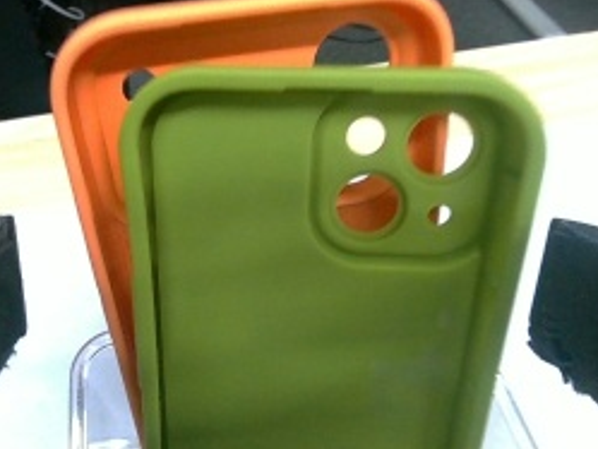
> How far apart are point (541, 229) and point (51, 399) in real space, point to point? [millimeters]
223 millimeters
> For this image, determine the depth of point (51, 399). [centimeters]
19.3 centimeters
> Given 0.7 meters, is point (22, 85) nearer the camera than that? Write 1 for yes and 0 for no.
0
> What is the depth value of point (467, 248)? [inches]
4.1 inches
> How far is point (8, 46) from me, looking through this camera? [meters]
1.038 meters
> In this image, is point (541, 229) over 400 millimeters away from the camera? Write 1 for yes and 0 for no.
0
